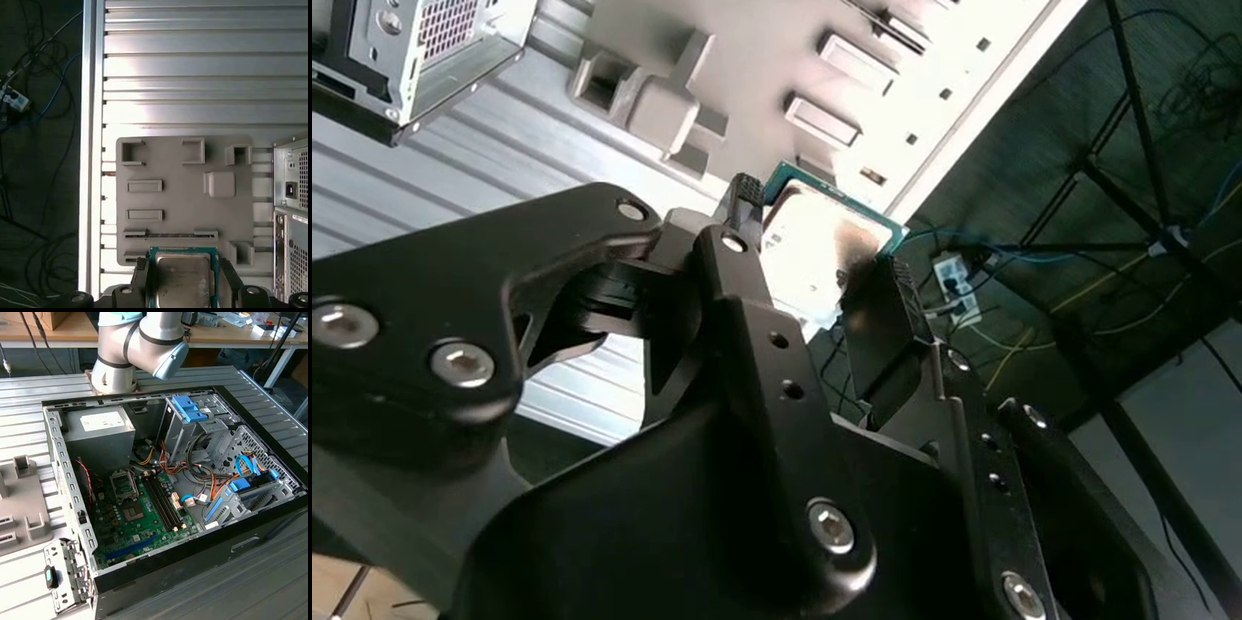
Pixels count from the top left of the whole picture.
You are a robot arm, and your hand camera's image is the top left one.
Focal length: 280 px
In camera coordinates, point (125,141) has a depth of 42 centimeters.
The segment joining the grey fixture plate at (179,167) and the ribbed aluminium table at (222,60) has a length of 19 centimeters.
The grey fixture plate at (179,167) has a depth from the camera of 45 centimeters.
